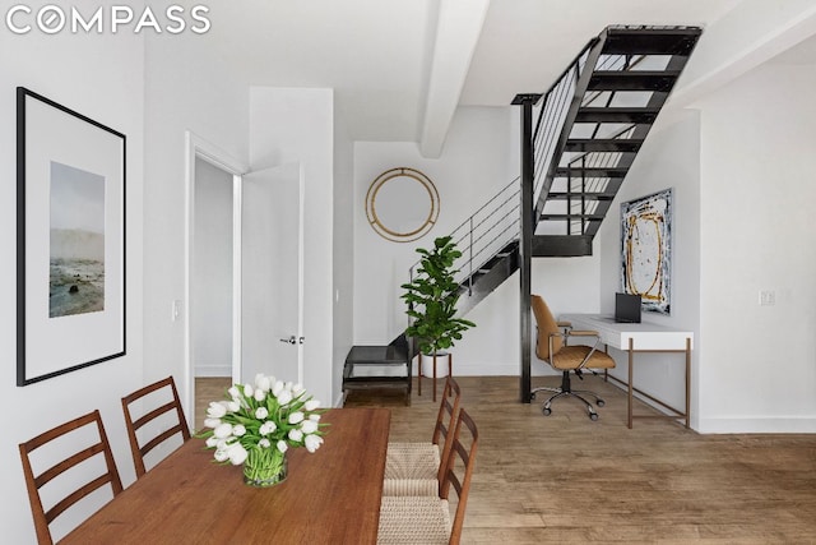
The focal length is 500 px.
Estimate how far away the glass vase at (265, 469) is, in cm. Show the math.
Endpoints: (243, 467), (287, 467)
Actual size: about 13.5 cm
Size in the image = 287 - 243 = 44 px
Depth = focal length * actual size / size in the image = 500 * 13.5 / 44 = 153.4 cm
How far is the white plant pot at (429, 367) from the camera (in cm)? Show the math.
Endpoints: (420, 367), (450, 367)
Actual size: about 33.3 cm
Size in the image = 450 - 420 = 30 px
Depth = focal length * actual size / size in the image = 500 * 33.3 / 30 = 555.0 cm
